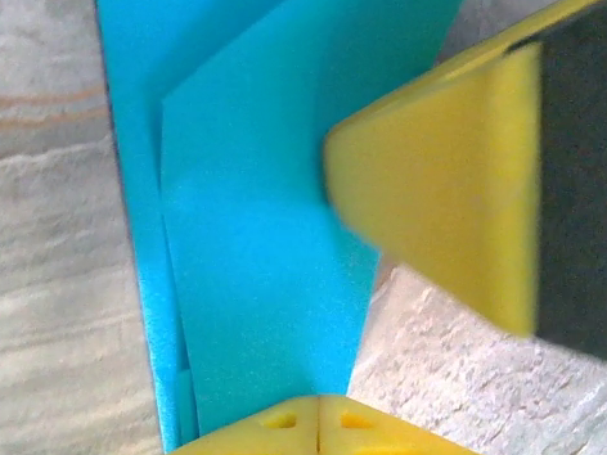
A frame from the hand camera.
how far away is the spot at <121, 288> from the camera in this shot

72 mm.

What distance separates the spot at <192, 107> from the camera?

74 mm.

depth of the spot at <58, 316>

67 mm.

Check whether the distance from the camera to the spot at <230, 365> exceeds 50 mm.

Yes.

